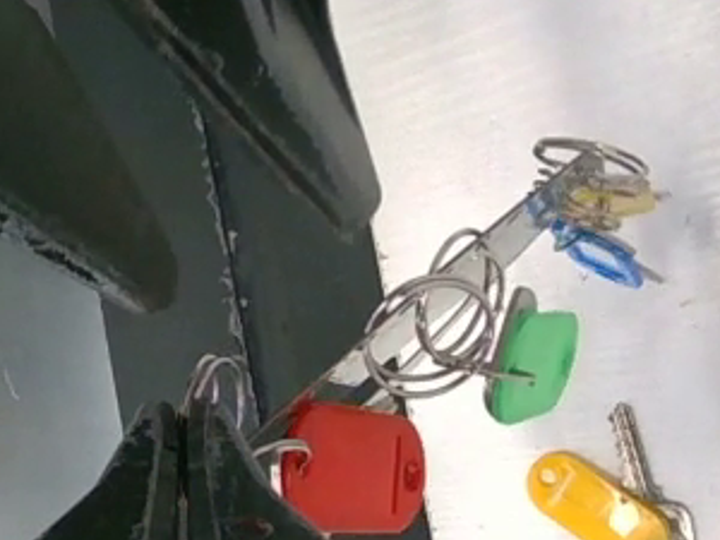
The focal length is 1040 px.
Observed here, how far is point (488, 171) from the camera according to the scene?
1.217ft

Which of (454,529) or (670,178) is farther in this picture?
(454,529)

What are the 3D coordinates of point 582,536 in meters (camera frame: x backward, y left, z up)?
(-0.357, -0.072, -0.089)

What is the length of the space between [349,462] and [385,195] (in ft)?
0.728

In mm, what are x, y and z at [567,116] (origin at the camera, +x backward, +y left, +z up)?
(-360, -67, 51)

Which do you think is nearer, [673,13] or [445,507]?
[673,13]

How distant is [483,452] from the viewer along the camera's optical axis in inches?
14.71

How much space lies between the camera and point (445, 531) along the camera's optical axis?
381mm

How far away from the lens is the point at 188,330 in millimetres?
422

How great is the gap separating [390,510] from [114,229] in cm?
6.7

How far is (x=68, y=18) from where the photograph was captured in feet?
1.434

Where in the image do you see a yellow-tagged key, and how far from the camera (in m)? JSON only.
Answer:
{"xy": [598, 510], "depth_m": 0.356}

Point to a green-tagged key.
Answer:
[536,358]

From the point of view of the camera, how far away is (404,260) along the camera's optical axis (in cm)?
38.4

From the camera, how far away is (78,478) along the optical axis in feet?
1.464

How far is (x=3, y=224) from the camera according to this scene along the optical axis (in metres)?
0.139

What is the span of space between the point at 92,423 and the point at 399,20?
21.3cm

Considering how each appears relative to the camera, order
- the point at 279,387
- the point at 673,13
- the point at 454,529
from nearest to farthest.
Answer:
the point at 673,13 → the point at 454,529 → the point at 279,387

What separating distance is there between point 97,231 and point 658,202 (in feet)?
0.764

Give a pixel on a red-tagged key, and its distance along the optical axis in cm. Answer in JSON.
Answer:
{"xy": [351, 466], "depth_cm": 17.2}
